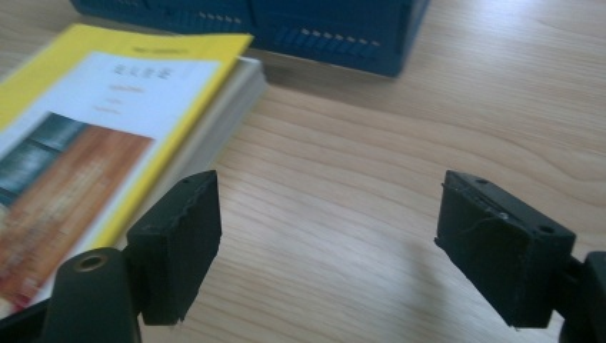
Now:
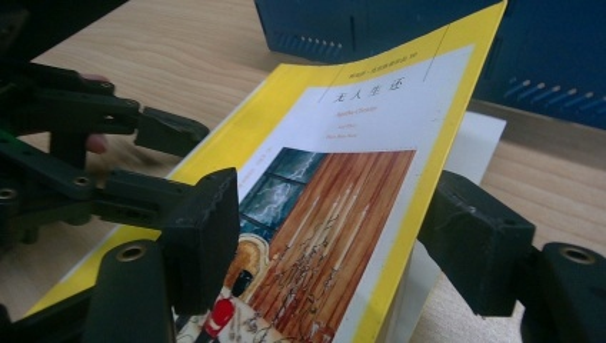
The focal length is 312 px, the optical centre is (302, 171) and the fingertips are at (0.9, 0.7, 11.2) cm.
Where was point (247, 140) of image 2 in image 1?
[13, 103]
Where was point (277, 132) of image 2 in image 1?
[48, 95]
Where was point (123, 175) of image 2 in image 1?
out of view
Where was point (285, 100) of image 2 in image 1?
[66, 62]
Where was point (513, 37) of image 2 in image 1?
out of view
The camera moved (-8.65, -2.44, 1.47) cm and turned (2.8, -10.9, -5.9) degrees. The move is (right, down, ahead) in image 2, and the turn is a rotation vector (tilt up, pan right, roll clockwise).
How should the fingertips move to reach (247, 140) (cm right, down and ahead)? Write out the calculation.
Match in image 1: (13, 103)
Lens distortion: small
Corrected for the turn = (13, 103) rotated by (-2.8, 10.9, 5.9) degrees = (116, 104)
Parallax in x = 116 - 247 = -131 px
Pixels from centre = 116 - 302 = -186 px
Depth = (focal length × move right - pixels from centre × move ahead) / parallax = (312 × (-8.65) - (-186) × 1.47) / (-131) = (-2698.8 - (-273.42)) / (-131) = -2425.38 / (-131) = 18.5 cm
Right of the camera = (x - centre x) × depth / focal length = (247 - 302) × 18.5 / 312 = -3.3 cm
Down from the camera = (y - centre y) × depth / focal length = (140 - 171) × 18.5 / 312 = -1.8 cm
From the fingertips = (right, down, depth) - fingertips = (-3.3, -1.8, 18.5) - (0.9, 0.7, 11.2) = (-4.2, -2.5, 7.3) cm
Between the fingers? no
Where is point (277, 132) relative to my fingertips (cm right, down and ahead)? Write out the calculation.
Match in image 1: (48, 95)
Lens distortion: small
Corrected for the turn = (48, 95) rotated by (-2.8, 10.9, 5.9) degrees = (143, 99)
Parallax in x = 143 - 277 = -134 px
Pixels from centre = 143 - 302 = -159 px
Depth = (focal length × move right - pixels from centre × move ahead) / parallax = (312 × (-8.65) - (-159) × 1.47) / (-134) = (-2698.8 - (-233.73)) / (-134) = -2465.07 / (-134) = 18.4 cm
Right of the camera = (x - centre x) × depth / focal length = (277 - 302) × 18.4 / 312 = -1.5 cm
Down from the camera = (y - centre y) × depth / focal length = (132 - 171) × 18.4 / 312 = -2.3 cm
From the fingertips = (right, down, depth) - fingertips = (-1.5, -2.3, 18.4) - (0.9, 0.7, 11.2) = (-2.4, -3.0, 7.2) cm
Between the fingers? no
